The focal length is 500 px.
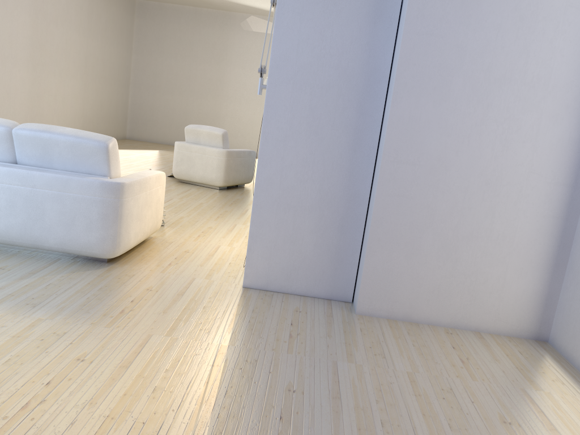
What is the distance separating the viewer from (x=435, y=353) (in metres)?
2.65

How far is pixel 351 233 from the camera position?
3.16 metres

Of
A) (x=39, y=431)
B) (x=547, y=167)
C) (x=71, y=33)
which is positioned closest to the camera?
(x=39, y=431)

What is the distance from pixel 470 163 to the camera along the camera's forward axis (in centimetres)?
286

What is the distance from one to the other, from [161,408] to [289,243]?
4.97 ft

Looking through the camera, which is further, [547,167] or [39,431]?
[547,167]

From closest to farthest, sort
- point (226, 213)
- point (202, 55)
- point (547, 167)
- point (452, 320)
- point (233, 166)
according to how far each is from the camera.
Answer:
point (547, 167)
point (452, 320)
point (226, 213)
point (233, 166)
point (202, 55)

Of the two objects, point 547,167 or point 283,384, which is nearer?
point 283,384

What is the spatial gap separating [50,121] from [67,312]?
8.13m

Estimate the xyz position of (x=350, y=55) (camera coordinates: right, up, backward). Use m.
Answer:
(0.36, 0.96, -2.97)

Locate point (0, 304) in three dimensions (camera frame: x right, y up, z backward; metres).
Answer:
(-1.46, -0.44, -2.53)

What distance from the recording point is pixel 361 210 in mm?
3132

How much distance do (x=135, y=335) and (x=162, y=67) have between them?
472 inches

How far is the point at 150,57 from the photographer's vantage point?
13146 mm

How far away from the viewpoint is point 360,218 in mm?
3143

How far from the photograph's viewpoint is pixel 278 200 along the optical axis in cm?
315

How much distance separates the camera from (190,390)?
200 cm

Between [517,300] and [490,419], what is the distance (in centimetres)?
110

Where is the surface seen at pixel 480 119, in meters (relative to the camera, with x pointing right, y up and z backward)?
(1.06, 0.55, -2.81)

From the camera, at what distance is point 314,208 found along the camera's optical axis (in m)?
3.14

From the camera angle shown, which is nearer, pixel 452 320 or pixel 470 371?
pixel 470 371

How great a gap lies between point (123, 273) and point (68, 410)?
1.50m

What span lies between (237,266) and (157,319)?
1.13 meters
